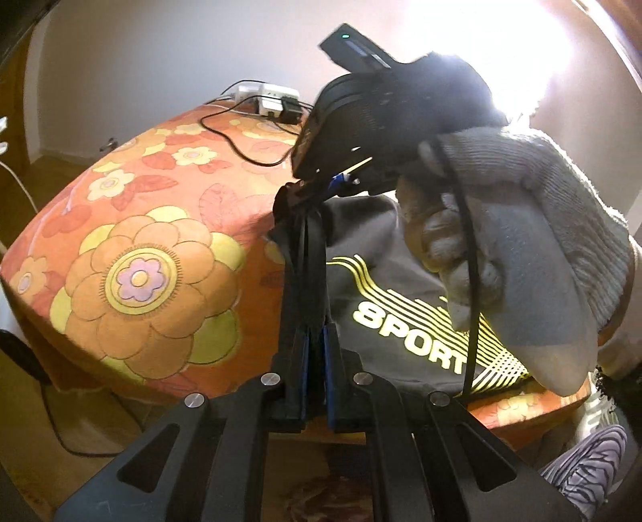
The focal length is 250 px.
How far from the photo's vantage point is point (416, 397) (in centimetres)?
7.0

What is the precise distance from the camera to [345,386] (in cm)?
7.7

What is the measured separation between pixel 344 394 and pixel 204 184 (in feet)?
0.845

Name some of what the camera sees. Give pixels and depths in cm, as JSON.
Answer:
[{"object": "orange floral cloth", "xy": [160, 240], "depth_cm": 18.0}, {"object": "pants", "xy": [384, 289], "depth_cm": 21.6}]

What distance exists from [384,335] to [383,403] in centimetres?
12.3

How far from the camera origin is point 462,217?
8.7cm

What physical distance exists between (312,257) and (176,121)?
43.8 centimetres

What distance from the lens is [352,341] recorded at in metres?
0.172

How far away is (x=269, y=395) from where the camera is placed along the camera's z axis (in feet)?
0.237

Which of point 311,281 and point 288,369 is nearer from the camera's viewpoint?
point 288,369

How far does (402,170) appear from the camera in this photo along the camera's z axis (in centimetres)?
10.8

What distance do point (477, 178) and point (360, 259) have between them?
0.478 ft

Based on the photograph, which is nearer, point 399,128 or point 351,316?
point 399,128

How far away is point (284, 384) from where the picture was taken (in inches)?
3.04

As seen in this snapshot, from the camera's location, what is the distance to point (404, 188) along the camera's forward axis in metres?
0.110

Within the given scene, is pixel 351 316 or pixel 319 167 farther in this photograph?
pixel 351 316

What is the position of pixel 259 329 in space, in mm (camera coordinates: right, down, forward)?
(-39, 41, 160)

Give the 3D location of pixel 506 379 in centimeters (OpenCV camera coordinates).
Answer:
(19.6, 11.6, 18.0)
